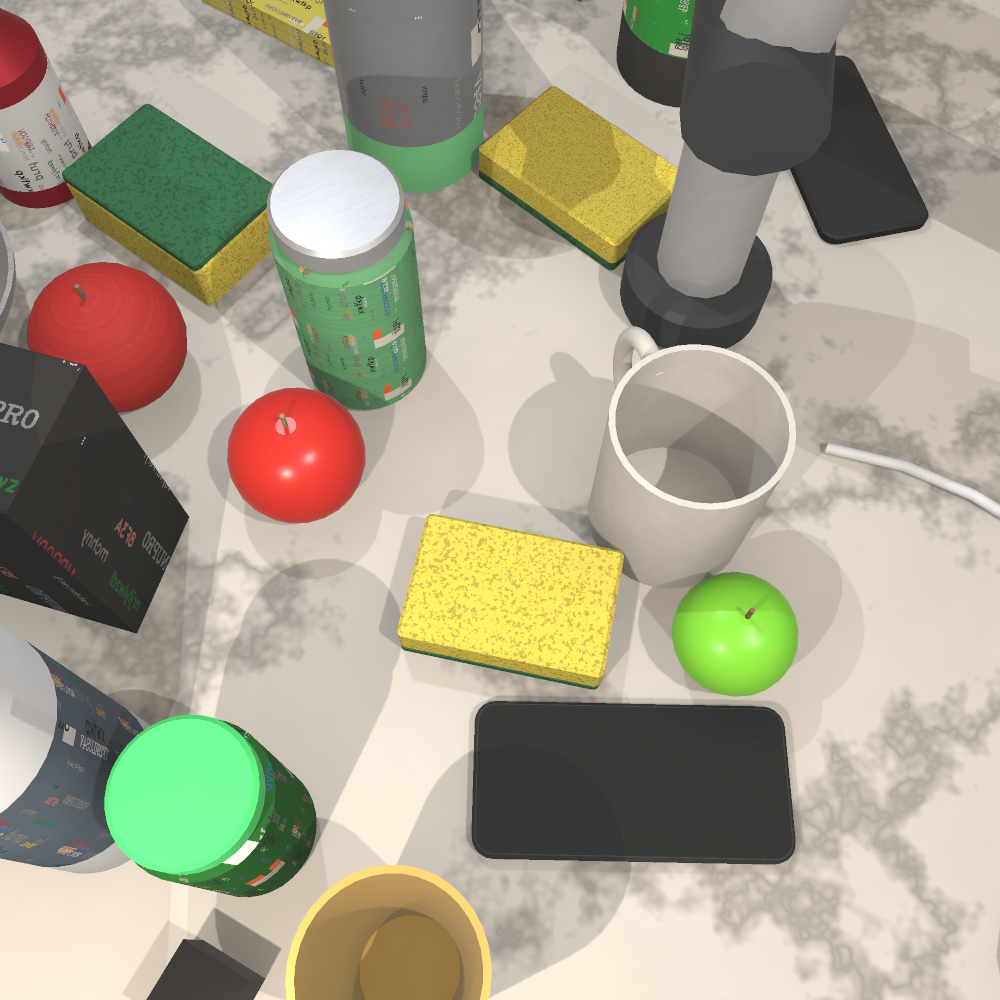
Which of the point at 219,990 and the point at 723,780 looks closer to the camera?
the point at 219,990

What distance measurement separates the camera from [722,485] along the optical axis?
21.97 inches

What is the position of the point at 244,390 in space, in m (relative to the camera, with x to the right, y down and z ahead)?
(-0.147, -0.063, 0.584)

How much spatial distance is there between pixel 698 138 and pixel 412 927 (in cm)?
37.9

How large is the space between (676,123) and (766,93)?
0.850 ft

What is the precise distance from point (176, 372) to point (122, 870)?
0.839 ft

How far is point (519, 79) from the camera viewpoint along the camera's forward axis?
0.684m

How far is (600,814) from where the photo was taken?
1.583ft

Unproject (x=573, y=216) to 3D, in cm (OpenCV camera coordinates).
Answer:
(4.4, -16.9, 60.6)

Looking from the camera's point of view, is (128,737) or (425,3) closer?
(128,737)

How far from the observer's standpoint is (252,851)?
1.252 feet

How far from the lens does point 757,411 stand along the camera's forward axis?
0.492 metres

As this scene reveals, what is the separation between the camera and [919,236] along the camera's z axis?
634 millimetres

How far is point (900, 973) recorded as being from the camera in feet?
1.519

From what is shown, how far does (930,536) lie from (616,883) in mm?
251

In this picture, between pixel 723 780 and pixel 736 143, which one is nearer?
pixel 736 143

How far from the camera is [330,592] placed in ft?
1.756
